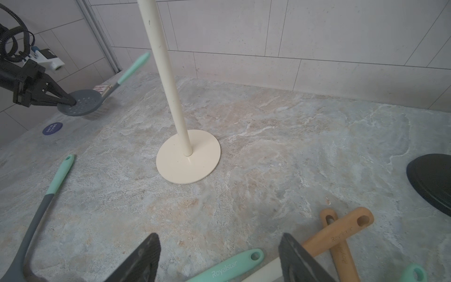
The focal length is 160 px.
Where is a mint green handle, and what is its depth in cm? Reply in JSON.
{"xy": [64, 166], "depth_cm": 35.6}
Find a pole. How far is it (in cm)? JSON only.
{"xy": [152, 21], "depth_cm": 17.7}
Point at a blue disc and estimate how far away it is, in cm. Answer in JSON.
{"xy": [55, 126], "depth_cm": 47.0}
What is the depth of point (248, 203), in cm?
27.1
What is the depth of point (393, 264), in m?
0.20
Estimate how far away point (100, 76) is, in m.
0.67
